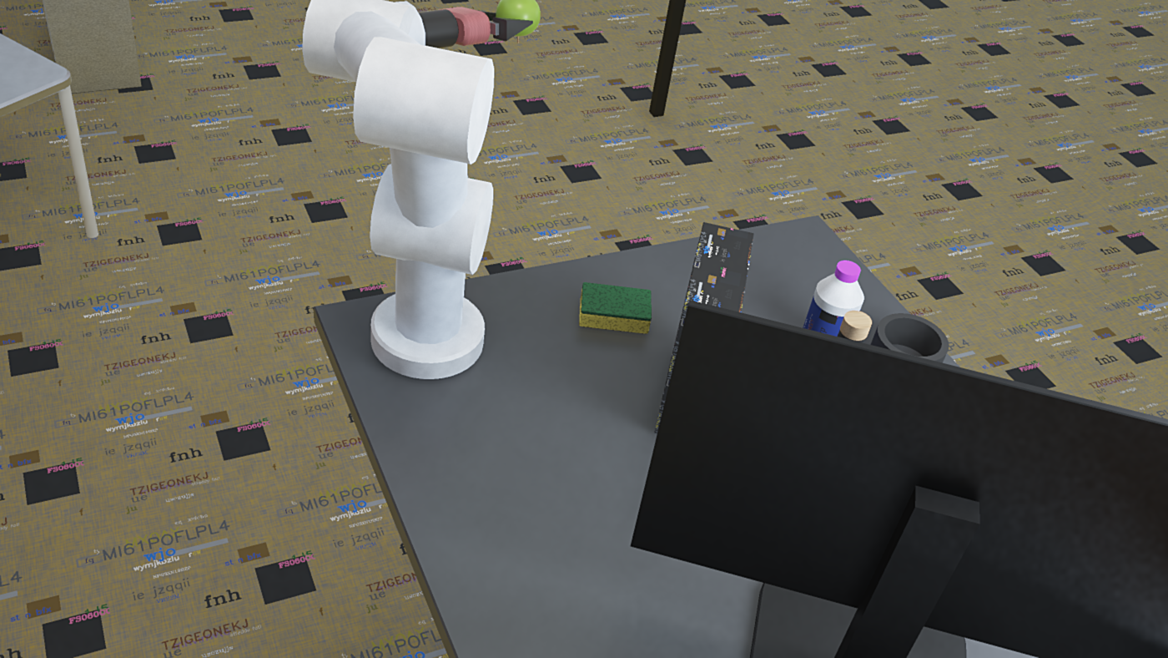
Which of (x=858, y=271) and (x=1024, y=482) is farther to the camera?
(x=858, y=271)

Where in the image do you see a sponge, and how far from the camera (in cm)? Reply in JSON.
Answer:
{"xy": [615, 308], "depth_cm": 151.8}

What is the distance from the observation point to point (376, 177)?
3290mm

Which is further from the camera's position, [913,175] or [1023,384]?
[913,175]

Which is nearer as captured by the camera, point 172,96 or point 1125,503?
point 1125,503

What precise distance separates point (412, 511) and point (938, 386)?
600 millimetres

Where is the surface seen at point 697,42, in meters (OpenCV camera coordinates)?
(0.411, -1.033, 4.160)

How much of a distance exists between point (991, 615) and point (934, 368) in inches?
12.05

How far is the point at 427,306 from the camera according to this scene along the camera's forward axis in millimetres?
1375

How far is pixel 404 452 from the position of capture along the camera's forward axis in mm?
1325

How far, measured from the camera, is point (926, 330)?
154.8cm

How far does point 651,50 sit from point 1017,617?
325.0 centimetres

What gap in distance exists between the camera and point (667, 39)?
3543 millimetres

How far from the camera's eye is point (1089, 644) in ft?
3.521

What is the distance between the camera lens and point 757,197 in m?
3.454

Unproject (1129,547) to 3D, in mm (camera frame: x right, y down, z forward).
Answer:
(466, 186, 986)

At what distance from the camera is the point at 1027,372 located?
9.834 feet

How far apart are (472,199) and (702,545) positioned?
1.515 feet
